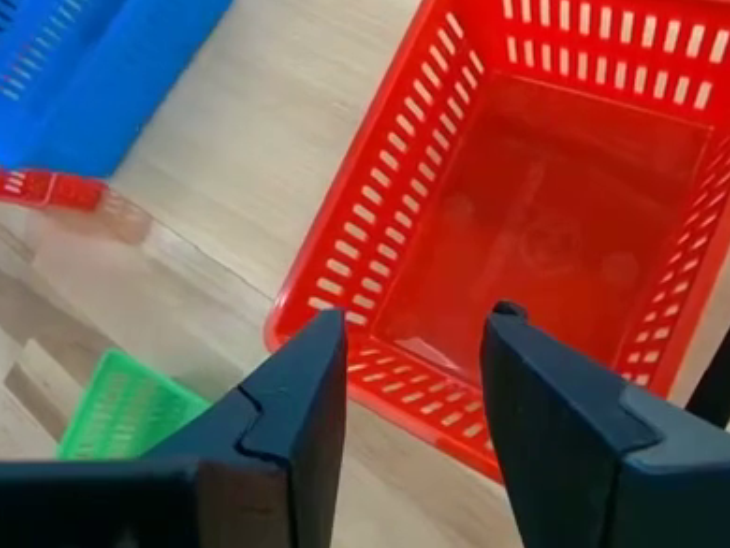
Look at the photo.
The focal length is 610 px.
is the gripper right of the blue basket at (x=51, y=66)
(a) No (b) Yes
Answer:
b
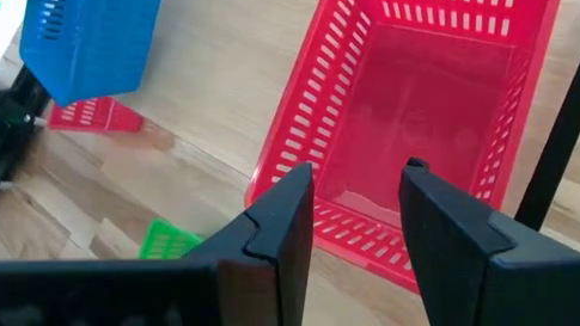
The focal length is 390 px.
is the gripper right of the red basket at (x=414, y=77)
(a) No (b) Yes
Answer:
a
